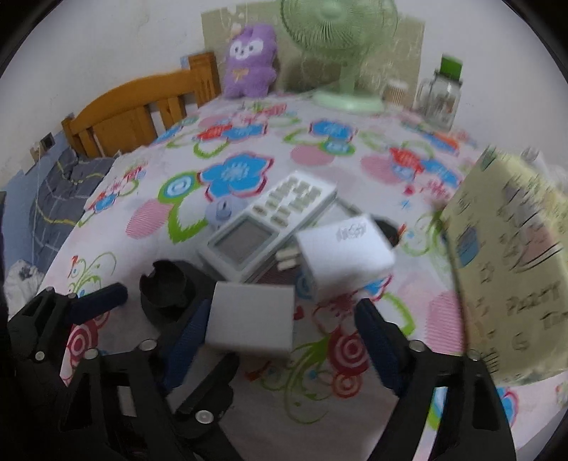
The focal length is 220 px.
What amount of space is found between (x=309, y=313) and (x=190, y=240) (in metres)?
0.114

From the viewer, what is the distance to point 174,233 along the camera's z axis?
18.0 centimetres

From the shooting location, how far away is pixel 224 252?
5.63 inches

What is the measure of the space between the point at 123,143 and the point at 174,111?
32.7 centimetres

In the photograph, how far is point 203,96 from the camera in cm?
50.3

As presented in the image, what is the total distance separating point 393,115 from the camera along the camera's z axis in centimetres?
37.8

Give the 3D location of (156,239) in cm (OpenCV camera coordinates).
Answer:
(-11.5, -0.3, 17.7)

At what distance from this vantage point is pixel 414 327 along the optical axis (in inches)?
4.74

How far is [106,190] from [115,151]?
0.732m

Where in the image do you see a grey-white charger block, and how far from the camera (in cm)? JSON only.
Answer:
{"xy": [252, 319], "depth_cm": 10.8}

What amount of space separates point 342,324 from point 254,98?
51.5 centimetres

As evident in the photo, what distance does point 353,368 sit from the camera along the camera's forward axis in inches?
4.31

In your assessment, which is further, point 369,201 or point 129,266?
point 369,201

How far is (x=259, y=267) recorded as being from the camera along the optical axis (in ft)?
0.465

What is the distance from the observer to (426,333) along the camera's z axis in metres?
0.117

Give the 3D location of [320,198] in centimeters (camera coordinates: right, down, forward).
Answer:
(3.0, -3.5, 17.2)

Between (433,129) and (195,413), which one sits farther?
(433,129)

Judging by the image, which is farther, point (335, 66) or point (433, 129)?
point (335, 66)
